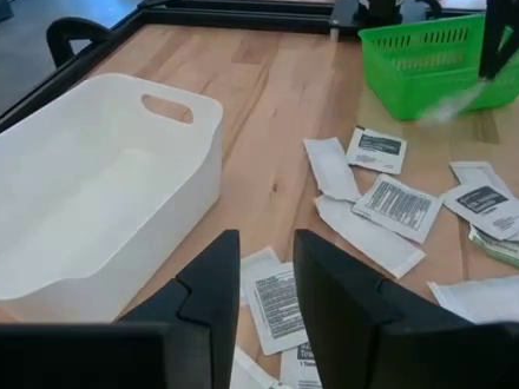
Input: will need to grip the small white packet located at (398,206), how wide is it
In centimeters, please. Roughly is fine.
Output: approx. 5cm
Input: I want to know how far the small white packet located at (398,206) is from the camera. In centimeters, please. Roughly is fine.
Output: approx. 32cm
